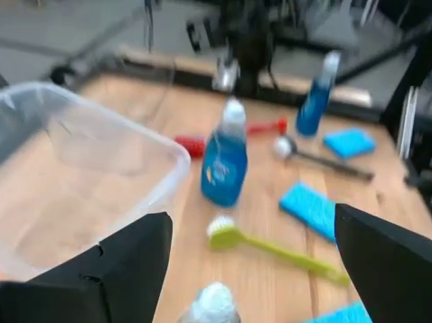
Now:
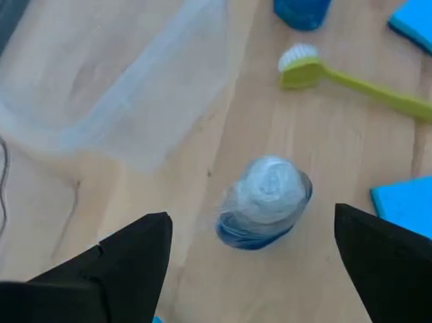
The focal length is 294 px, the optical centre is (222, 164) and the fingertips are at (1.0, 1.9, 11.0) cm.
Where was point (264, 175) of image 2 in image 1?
[211, 295]
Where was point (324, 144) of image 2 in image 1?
[246, 293]
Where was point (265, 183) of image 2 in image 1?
[212, 301]
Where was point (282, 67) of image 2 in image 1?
[210, 233]
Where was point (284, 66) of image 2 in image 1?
[211, 232]
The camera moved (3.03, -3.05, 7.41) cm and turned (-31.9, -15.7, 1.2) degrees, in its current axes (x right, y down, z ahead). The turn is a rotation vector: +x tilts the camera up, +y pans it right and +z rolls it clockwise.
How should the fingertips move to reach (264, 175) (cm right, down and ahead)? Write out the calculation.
Same point in image 1: (211, 295)
Lens distortion: small
Corrected for the turn = (211, 295) rotated by (31.9, 15.7, -1.2) degrees = (294, 123)
Disparity in y = 123 - 175 = -52 px
Pixels from centre = 123 - 164 = -41 px
Depth = (focal length * move down - pixels from centre * move ahead) / disparity = (294 * (-3.05) - (-41) * 7.41) / (-52) = (-896.7 - (-303.81)) / (-52) = -592.89 / (-52) = 11.4 cm
Right of the camera = (x - centre x) * depth / focal length = (264 - 222) * 11.4 / 294 = 1.6 cm
Down from the camera = (y - centre y) * depth / focal length = (175 - 164) * 11.4 / 294 = 0.4 cm
From the fingertips = (right, down, depth) - fingertips = (1.6, 0.4, 11.4) - (1.0, 1.9, 11.0) = (0.6, -1.5, 0.4) cm
Between the fingers? maybe
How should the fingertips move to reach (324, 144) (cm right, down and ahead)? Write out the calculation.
Same point in image 1: (246, 293)
Lens distortion: small, but there's too little parallax to triangulate reliably
Estimated depth: about 29.0 cm
Right of the camera = (x - centre x) * depth / focal length = (324 - 222) * 29.0 / 294 = 10.1 cm
Down from the camera = (y - centre y) * depth / focal length = (144 - 164) * 29.0 / 294 = -2.0 cm
From the fingertips = (right, down, depth) - fingertips = (10.1, -2.0, 29.0) - (1.0, 1.9, 11.0) = (9.1, -3.9, 18.0) cm
Between the fingers? no
